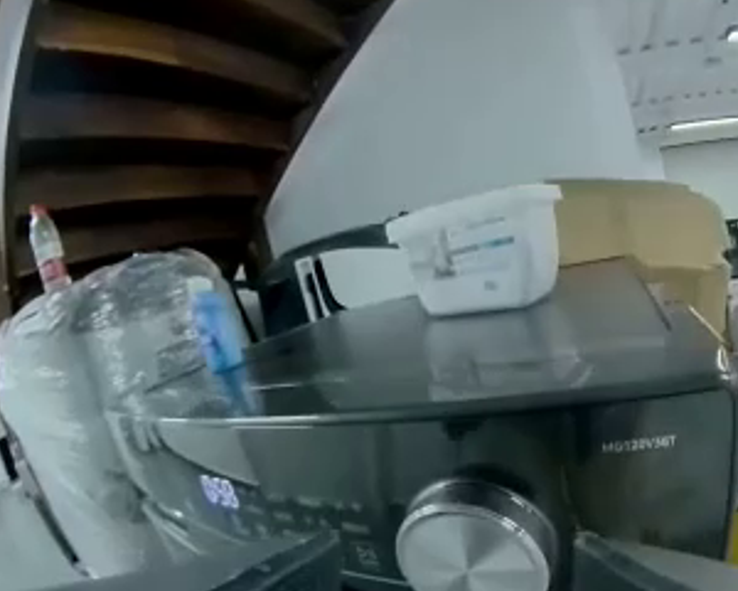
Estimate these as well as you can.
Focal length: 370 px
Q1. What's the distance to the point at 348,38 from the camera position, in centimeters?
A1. 151.7 cm

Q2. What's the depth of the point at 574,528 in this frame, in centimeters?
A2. 10.5 cm

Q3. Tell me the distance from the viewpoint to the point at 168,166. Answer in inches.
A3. 60.6 in

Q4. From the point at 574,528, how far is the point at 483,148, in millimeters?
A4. 1543 mm

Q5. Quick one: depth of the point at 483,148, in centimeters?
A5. 143.6 cm

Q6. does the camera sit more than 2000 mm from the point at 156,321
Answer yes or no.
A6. No

